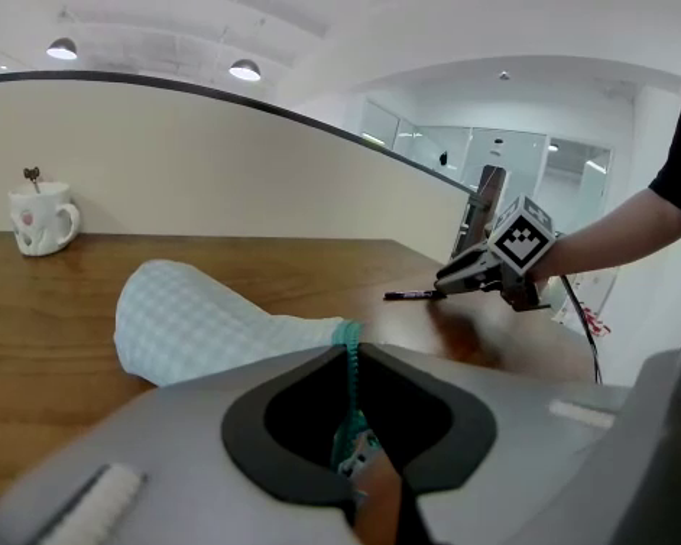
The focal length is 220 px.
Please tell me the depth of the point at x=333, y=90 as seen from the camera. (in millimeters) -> 2584 millimeters.
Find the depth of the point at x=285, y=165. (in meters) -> 0.410 meters.
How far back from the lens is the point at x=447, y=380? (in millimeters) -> 70 millimeters.
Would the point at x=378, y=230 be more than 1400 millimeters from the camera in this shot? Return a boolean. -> False
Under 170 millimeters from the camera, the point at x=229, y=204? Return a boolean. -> False
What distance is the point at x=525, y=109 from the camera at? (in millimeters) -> 1988 millimeters.
